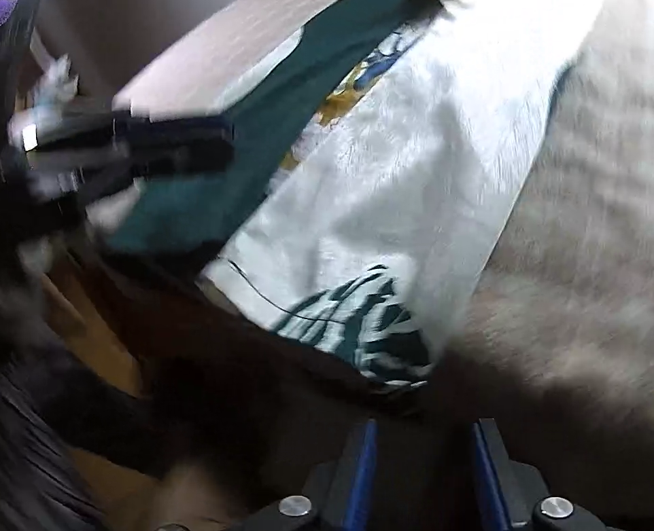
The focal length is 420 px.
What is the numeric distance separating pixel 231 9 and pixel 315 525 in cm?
62.3

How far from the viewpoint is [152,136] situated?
0.181 meters

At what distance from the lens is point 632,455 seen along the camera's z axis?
11.8cm

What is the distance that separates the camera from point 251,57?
38.1cm

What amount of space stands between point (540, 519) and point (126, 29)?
1.554 m

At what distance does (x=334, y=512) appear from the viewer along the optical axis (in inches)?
2.93

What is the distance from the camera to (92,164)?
0.174 m

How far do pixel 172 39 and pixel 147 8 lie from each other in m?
0.145

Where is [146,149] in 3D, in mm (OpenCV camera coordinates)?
(-87, -56, 182)

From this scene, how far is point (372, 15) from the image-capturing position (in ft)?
1.087

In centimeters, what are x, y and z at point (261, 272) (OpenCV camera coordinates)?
(-3.3, 0.3, 20.8)

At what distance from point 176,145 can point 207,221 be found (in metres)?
0.061

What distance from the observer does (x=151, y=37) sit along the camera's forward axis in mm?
1146

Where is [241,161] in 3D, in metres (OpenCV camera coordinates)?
(-0.055, -0.065, 0.257)

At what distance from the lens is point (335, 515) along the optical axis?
73 mm

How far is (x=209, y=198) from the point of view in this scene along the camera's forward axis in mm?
252
